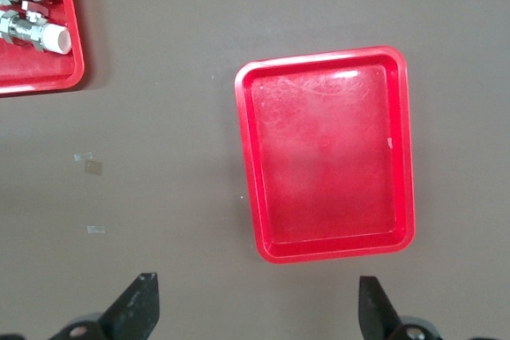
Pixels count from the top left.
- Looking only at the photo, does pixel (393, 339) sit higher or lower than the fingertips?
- In the photo, pixel (393, 339) appears lower than the fingertips.
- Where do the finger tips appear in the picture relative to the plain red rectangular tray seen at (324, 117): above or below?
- In the picture, the finger tips are below the plain red rectangular tray seen at (324, 117).
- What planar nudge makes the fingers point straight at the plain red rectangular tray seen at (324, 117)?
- 3.1 in to the right and 3.1 in up to line up with the plain red rectangular tray seen at (324, 117).
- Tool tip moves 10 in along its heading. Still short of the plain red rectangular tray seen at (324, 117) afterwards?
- Yes.
